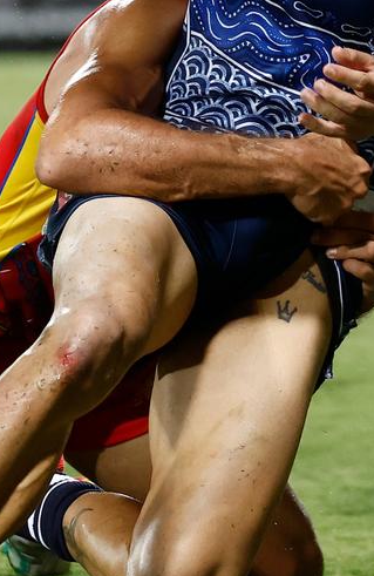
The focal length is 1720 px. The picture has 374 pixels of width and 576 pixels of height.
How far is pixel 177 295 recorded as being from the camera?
12.3ft

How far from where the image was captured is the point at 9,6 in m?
24.9

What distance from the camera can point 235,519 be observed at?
379 cm

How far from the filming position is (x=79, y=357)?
3.31 meters

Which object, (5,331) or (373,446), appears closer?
(5,331)

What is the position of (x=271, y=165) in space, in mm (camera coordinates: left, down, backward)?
(-186, -268, -3767)

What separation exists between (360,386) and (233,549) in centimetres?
326

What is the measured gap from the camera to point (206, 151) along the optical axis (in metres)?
3.74

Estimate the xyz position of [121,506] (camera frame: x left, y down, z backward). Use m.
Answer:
(0.16, 0.53, -4.23)

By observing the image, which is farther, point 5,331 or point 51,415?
point 5,331

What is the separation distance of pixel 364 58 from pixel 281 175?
1.25ft

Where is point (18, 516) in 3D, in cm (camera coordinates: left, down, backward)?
(33, 44, -335)

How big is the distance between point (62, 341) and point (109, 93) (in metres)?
0.79

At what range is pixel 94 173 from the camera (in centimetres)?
373

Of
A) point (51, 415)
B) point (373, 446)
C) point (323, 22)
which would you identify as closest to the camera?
point (51, 415)

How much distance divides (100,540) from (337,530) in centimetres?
113

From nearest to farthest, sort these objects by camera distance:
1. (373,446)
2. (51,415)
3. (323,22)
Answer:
(51,415) → (323,22) → (373,446)

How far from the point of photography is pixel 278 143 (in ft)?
12.5

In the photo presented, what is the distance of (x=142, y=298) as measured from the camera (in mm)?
3483

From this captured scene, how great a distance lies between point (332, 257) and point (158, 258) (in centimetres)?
57

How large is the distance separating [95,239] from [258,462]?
64cm

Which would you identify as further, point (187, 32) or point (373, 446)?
point (373, 446)

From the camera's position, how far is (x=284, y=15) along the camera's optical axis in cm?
394
